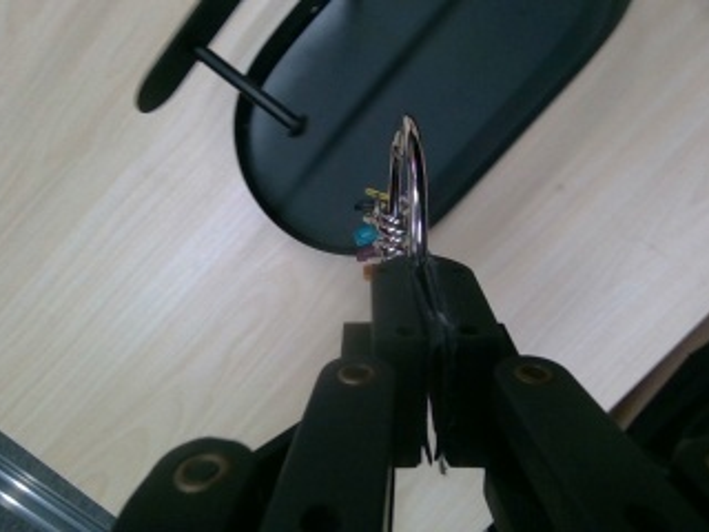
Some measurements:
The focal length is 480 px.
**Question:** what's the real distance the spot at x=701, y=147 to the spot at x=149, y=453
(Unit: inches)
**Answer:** 18.2 inches.

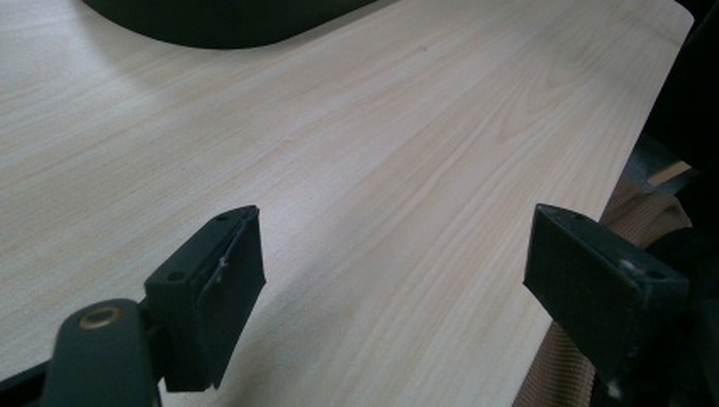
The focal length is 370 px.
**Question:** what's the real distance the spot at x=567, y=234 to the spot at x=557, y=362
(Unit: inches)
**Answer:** 6.7 inches.

